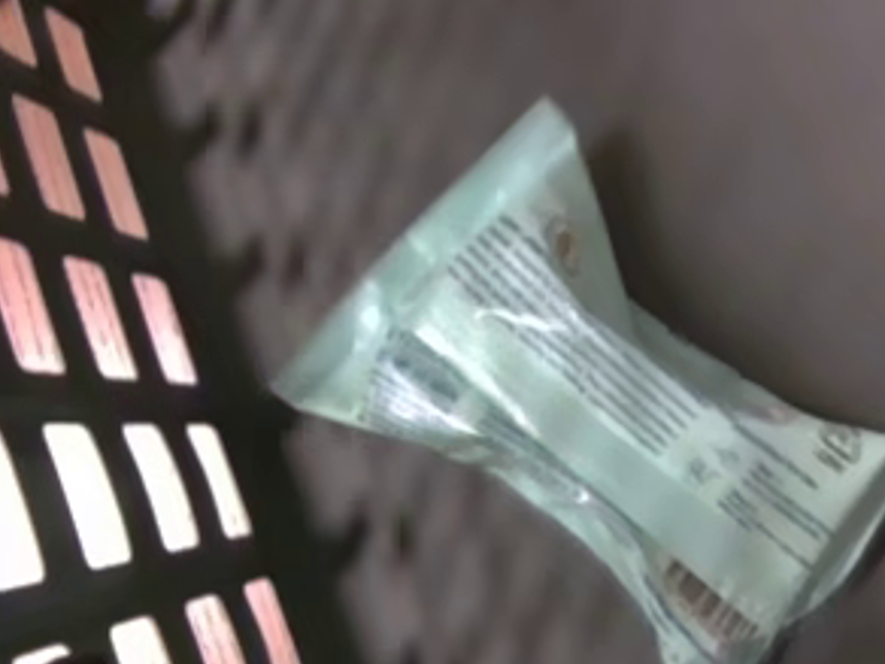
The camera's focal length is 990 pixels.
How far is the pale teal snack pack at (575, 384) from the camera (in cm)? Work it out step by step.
Physical size ≈ 13.2 cm
Edges: (401, 237), (830, 599)
Apparent size = √((830 − 401)² + (599 − 237)²) = 561 px
Distance from the camera = focal length × physical size ÷ apparent size = 990 × 13.2 ÷ 561 = 23.3 cm
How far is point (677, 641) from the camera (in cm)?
22.7
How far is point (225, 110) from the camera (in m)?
0.259
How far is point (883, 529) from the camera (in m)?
0.237
